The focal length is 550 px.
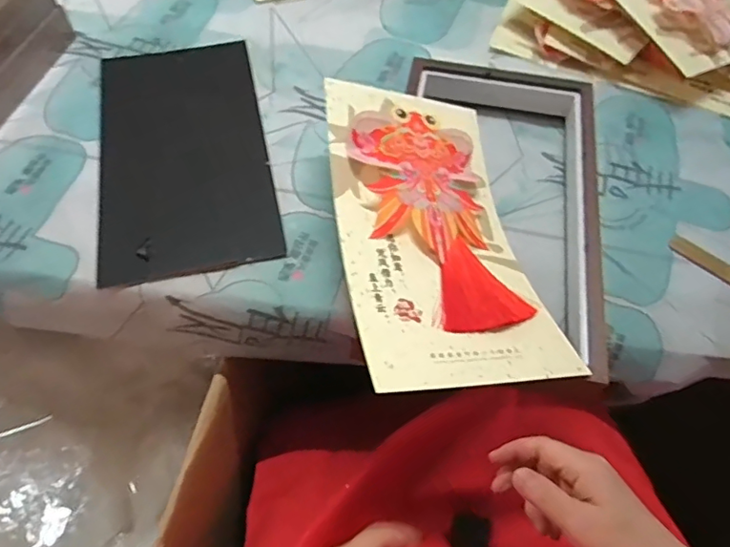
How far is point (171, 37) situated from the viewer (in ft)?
2.285

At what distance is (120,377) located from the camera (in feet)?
2.374

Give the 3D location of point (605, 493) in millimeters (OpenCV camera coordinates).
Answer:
(162, 148, 372)

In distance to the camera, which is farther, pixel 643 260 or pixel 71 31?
pixel 71 31

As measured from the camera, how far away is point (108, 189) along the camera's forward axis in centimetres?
56.2

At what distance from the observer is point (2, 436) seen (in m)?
0.605

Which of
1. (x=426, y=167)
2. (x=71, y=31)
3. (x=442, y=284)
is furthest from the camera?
(x=71, y=31)

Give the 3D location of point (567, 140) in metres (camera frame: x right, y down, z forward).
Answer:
(0.219, -0.143, 0.589)

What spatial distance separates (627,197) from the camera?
56.9 cm

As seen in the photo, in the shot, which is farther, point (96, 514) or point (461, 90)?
point (96, 514)

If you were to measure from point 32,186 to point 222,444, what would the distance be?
1.058ft

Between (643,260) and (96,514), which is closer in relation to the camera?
(643,260)

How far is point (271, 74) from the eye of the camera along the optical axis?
658 mm

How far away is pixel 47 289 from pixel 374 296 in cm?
30.8

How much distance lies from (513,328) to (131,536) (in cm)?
54.8

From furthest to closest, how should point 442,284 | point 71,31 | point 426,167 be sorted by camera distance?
point 71,31
point 426,167
point 442,284

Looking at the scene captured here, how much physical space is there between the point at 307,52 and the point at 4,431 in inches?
21.83

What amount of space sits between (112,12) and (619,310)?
0.710 m

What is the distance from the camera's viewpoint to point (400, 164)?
50.5cm

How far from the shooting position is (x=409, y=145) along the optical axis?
0.518 m

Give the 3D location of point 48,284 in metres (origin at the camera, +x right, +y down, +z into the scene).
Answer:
(-0.288, 0.010, 0.513)

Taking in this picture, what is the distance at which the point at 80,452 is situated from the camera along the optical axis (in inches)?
25.43

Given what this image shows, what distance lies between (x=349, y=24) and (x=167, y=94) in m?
0.255
